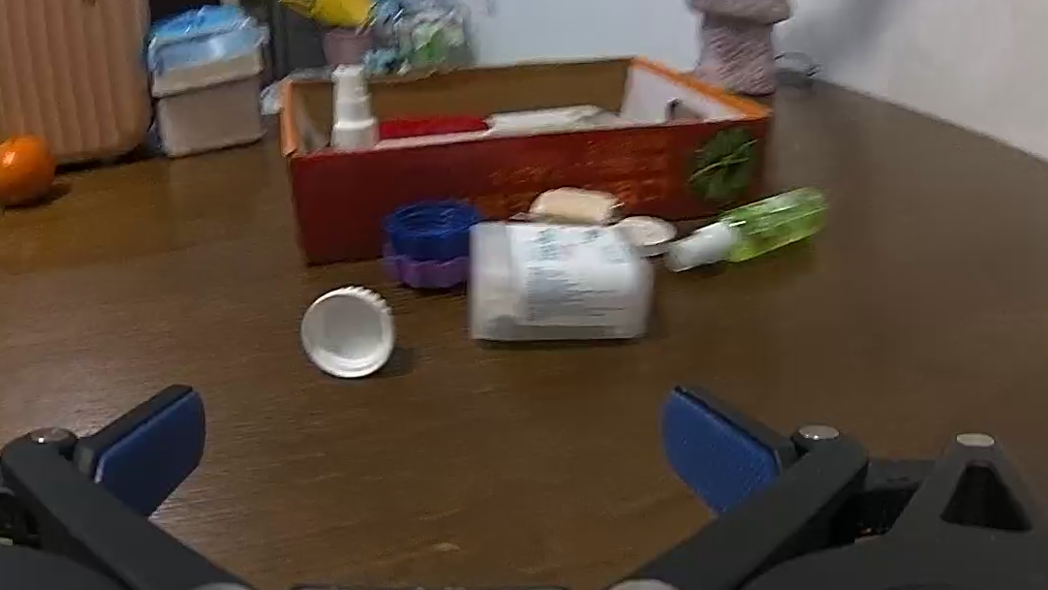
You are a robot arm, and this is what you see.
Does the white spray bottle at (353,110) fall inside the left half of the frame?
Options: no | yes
yes

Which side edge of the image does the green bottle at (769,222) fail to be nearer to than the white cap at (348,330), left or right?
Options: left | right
left

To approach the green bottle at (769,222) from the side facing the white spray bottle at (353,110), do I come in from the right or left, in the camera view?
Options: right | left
left

